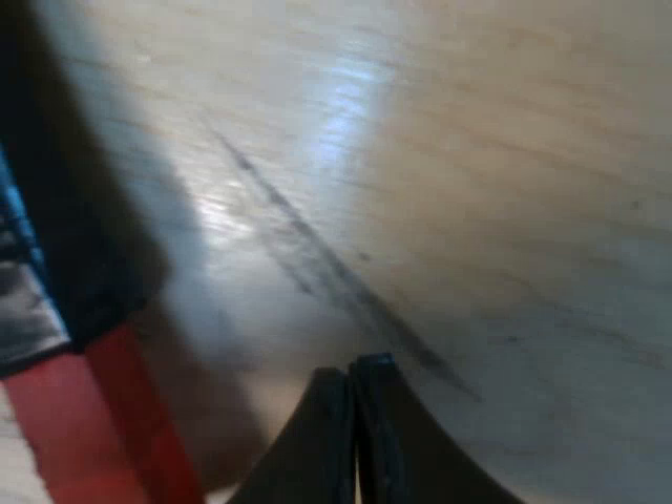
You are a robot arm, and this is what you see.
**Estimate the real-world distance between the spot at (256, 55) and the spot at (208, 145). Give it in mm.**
As the crow flies, the spot at (256, 55) to the spot at (208, 145) is 19 mm.

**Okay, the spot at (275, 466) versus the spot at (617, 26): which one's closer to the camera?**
Of the spot at (275, 466) and the spot at (617, 26), the lower depth value goes to the spot at (275, 466).

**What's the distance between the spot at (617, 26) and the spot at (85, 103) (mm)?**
Straight-line distance, the spot at (617, 26) to the spot at (85, 103): 93 mm.

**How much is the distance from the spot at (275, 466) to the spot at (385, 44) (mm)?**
Taking depth into account, the spot at (275, 466) and the spot at (385, 44) are 70 mm apart.

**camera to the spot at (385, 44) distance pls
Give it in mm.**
Seen from the camera, the spot at (385, 44) lies at a depth of 108 mm.

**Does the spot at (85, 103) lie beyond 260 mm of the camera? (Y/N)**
N

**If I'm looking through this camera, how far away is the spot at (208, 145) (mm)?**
The range from the camera to the spot at (208, 145) is 119 mm.

